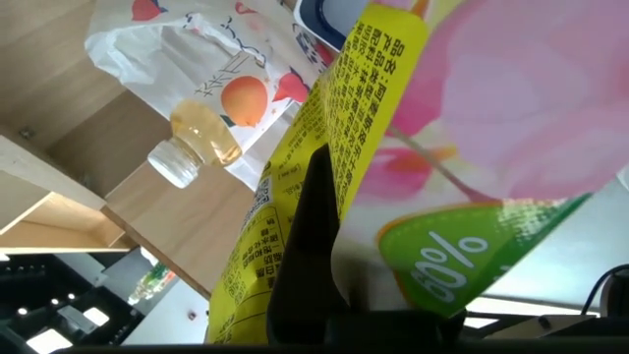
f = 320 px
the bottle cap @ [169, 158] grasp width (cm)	2.6
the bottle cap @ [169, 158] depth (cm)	25.7
